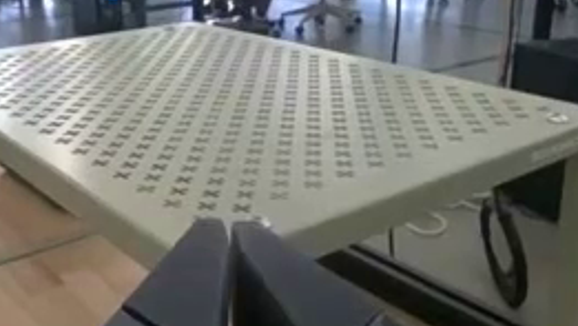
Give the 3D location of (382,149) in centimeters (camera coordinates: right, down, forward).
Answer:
(3.6, -0.6, 30.1)

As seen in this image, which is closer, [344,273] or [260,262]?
[260,262]

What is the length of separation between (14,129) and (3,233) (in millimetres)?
262

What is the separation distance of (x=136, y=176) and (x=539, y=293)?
2.085m

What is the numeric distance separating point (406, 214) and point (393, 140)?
0.189ft

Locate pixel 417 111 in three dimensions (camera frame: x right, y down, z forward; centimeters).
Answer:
(5.8, -2.4, 34.8)

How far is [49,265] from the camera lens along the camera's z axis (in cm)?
49.9

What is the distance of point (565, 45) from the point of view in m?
2.633

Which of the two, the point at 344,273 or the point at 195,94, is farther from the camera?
the point at 344,273

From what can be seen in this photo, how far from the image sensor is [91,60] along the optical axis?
0.437 m

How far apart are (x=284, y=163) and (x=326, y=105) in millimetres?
85

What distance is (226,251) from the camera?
9.1cm

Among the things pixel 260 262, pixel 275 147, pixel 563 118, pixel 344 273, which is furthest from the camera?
pixel 344 273

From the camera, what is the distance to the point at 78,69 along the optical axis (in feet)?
1.374

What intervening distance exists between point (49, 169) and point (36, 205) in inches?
13.66

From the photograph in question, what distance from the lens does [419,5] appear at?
17.208 feet

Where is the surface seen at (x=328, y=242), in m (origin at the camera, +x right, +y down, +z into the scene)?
(0.011, 0.025, 0.234)

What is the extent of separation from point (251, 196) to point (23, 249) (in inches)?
13.06

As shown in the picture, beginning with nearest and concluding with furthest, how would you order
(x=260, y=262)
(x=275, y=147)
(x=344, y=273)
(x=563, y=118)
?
(x=260, y=262) → (x=275, y=147) → (x=563, y=118) → (x=344, y=273)

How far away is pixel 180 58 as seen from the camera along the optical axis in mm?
446

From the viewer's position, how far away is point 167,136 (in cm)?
30.9

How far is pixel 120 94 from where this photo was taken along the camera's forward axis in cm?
36.9

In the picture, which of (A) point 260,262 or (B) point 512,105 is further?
(B) point 512,105
